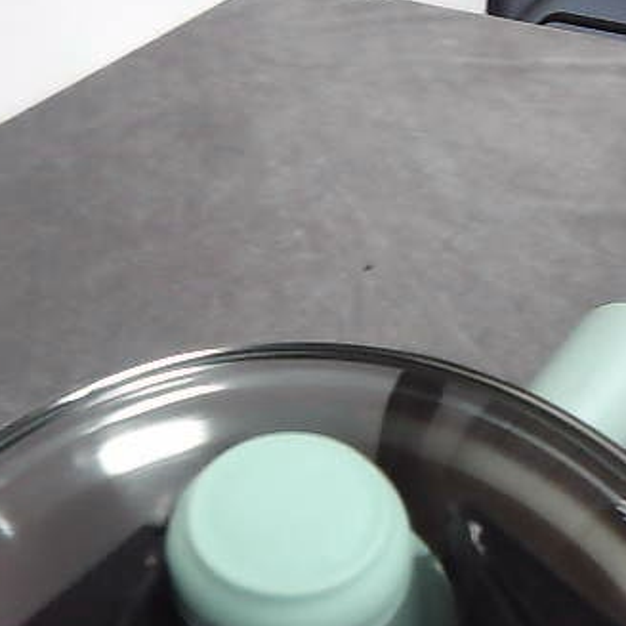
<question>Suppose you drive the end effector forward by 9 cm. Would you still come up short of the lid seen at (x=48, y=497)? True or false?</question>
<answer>false</answer>
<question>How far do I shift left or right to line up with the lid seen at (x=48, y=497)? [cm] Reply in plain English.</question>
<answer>To line the gripper up with the lid seen at (x=48, y=497), it needs to move 5.4 cm to the left.</answer>
